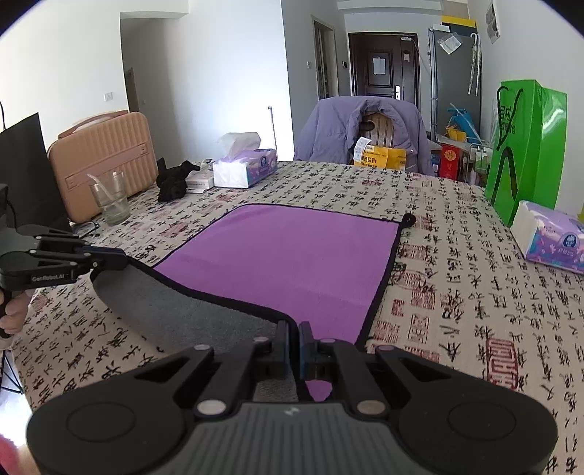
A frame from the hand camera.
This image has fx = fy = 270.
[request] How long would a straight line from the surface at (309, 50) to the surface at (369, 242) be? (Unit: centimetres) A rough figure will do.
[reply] 336 centimetres
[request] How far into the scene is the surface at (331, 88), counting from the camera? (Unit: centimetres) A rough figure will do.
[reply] 350 centimetres
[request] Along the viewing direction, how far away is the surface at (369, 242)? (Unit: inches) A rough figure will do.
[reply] 13 inches
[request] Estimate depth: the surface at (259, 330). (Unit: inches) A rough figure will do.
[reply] 6 inches
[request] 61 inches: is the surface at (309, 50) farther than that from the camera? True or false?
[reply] true
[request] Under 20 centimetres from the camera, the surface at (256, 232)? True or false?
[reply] false
